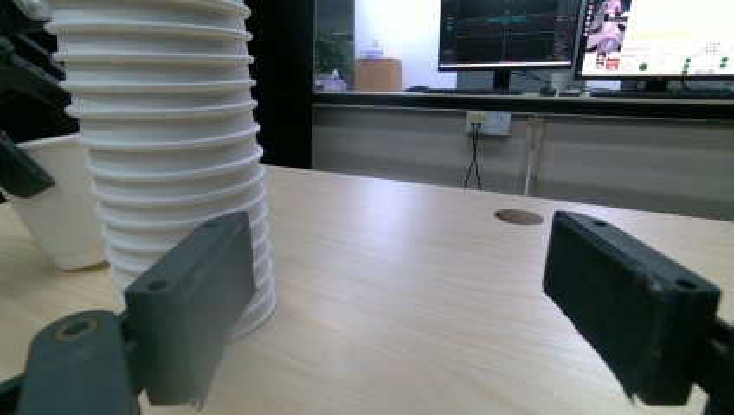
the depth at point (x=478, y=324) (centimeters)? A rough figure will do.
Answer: I'd say 22 cm.
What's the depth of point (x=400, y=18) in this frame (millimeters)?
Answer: That's 4331 mm.
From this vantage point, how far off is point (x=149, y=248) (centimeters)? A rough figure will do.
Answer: Roughly 17 cm.
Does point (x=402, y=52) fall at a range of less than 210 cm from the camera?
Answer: no
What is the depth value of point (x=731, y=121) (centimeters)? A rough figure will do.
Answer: About 118 cm.
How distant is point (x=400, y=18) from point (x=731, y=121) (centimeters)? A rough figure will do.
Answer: Straight line: 377 cm.
